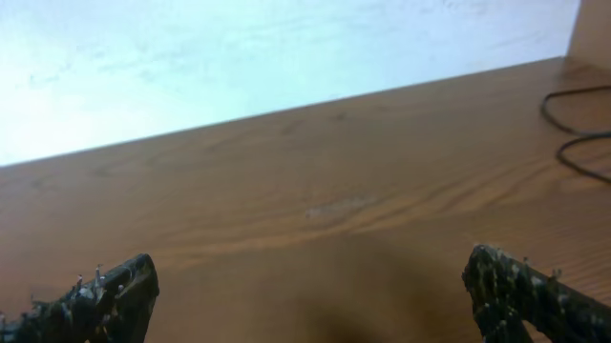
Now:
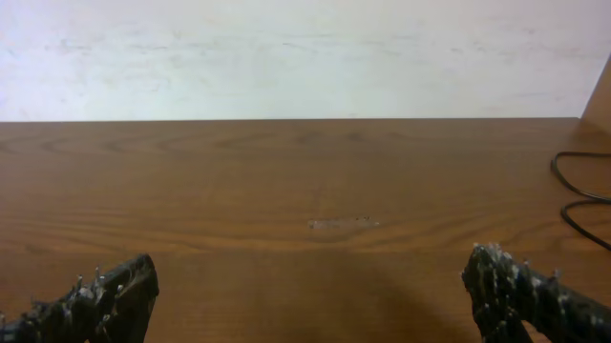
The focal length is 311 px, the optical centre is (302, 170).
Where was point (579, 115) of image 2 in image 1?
[564, 53]
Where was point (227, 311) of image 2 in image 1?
[236, 314]
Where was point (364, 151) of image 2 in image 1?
[351, 129]
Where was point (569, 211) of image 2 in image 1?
[564, 152]
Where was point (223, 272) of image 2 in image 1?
[227, 276]
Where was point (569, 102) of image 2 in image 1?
[551, 41]
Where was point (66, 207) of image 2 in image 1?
[64, 241]
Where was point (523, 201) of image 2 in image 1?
[517, 150]
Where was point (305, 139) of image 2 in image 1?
[291, 129]
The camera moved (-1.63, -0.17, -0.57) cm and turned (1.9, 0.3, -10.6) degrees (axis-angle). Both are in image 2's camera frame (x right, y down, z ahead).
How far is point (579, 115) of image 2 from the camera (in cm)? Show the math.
Match in image 1: (564, 53)
Lens distortion: small
Corrected for the turn = (564, 53) rotated by (-1.9, -0.3, 10.6) degrees = (575, 114)
Shift in x = 575 - 579 = -4 px, too small to triangulate
Depth ≈ 61.1 cm
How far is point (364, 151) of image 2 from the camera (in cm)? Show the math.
Match in image 1: (351, 129)
Lens distortion: small
Corrected for the turn = (351, 129) rotated by (-1.9, -0.3, 10.6) degrees = (355, 149)
Shift in x = 355 - 364 = -9 px, too small to triangulate
Depth ≈ 50.7 cm
